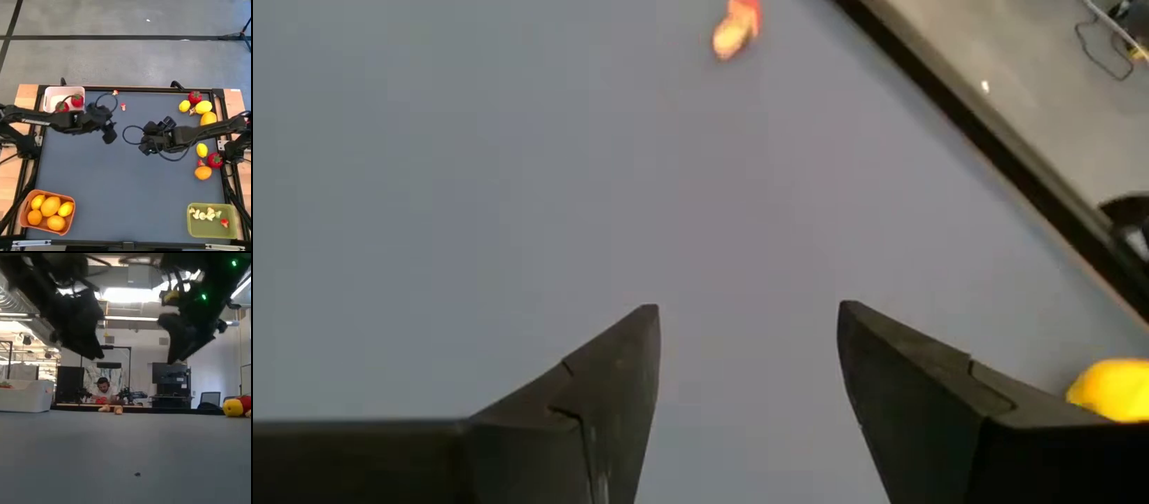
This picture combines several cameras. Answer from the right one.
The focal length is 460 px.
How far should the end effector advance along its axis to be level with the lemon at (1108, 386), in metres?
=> around 0.105 m
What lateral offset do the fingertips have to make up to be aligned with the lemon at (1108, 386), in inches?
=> 8.2 in to the right
